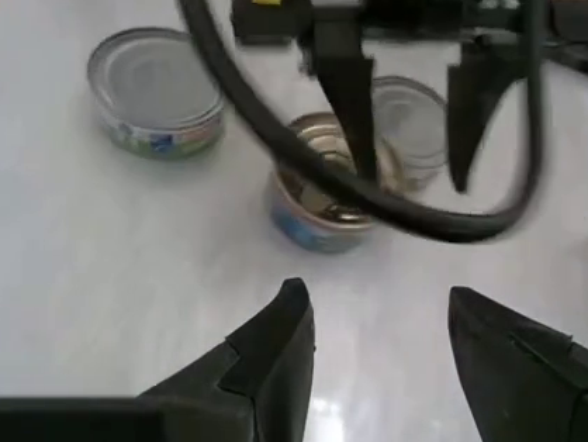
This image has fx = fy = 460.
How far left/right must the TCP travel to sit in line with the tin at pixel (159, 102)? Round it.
Looks like 0.12m to the left.
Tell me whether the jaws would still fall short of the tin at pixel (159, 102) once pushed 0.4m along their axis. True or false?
false
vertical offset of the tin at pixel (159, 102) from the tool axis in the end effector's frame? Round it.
Approximately 0.03m up.
